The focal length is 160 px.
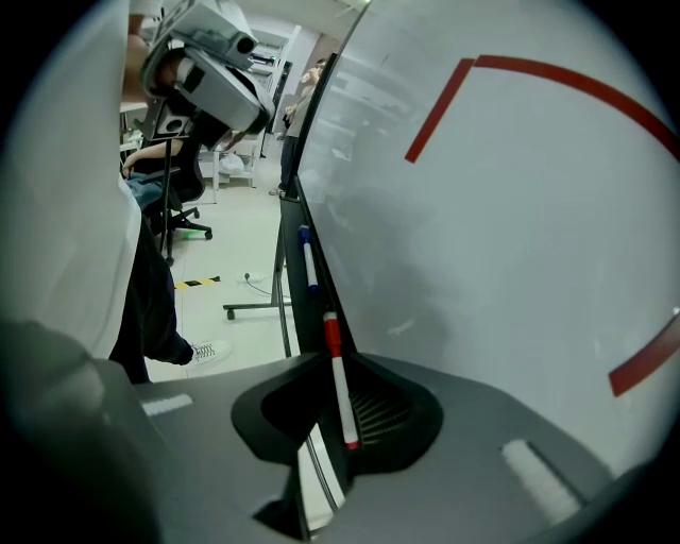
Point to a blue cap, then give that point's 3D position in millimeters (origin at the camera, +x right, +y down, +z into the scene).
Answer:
(305, 234), at (-49, -52, 219)

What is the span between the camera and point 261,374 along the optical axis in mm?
66

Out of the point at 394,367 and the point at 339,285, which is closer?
the point at 394,367

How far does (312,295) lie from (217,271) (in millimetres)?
1047

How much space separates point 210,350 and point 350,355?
853mm

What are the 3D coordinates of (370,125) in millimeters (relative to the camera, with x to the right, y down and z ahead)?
(27, -133, 116)

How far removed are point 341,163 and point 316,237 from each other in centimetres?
10.2

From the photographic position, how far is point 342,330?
152 millimetres

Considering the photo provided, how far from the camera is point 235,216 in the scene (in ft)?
4.078

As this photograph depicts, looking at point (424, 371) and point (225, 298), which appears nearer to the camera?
point (424, 371)

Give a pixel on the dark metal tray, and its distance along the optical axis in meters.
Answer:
(306,303), 0.160 meters

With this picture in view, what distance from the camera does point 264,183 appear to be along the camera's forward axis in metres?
1.763

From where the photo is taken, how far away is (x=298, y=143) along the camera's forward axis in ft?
1.107

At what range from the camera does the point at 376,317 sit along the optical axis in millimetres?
111

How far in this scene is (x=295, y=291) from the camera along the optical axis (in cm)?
16.4

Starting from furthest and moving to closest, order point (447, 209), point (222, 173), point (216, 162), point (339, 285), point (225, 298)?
point (222, 173) > point (216, 162) > point (225, 298) > point (339, 285) > point (447, 209)

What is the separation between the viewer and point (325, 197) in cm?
20.0

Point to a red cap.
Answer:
(333,335)

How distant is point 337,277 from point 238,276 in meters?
0.999

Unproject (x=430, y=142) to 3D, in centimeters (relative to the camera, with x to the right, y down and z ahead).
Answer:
(5.1, -7.3, 6.9)
